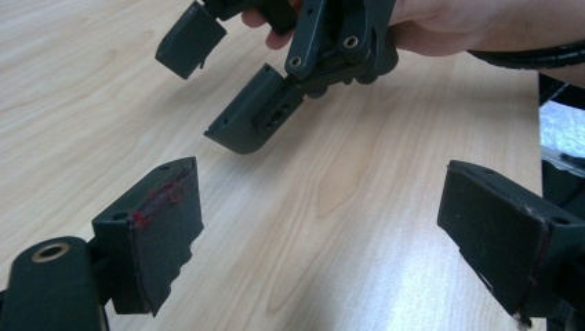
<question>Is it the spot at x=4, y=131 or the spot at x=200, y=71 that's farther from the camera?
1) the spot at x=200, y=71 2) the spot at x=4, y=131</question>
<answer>1</answer>
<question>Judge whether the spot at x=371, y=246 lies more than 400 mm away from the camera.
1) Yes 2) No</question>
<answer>2</answer>
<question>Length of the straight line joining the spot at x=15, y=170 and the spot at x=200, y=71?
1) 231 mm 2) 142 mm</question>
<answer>2</answer>
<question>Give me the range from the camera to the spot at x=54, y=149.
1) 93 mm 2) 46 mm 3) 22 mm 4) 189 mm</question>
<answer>4</answer>
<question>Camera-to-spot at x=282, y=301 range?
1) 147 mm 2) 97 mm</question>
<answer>1</answer>
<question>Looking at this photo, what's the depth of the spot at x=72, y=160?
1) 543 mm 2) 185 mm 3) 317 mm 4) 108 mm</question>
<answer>2</answer>
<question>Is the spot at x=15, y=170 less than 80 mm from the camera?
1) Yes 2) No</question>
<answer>2</answer>
